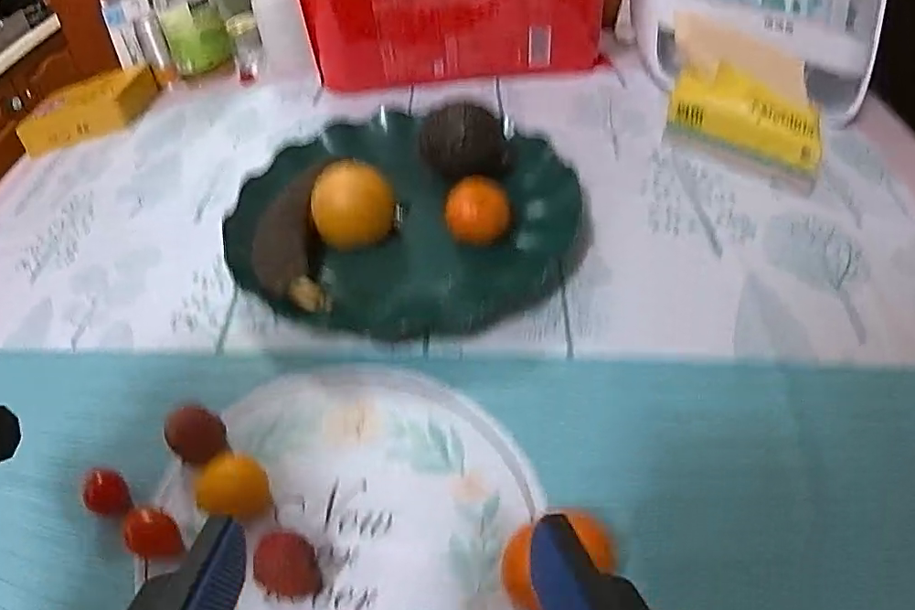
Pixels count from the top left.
Q1. Estimate the orange seen at (x=478, y=211)'s real width, not how big it looks in the image. Measure in cm. Leave out the unit.
A1. 4.0

Q2. Find the distance between the orange seen at (x=478, y=211) and the camera. Measure in cm. Leave out the unit.
A2. 32.1

Q3. 7 cm wide hole, the yellow fruit seen at (x=351, y=203) pass or not
(yes/no)
A3. Yes.

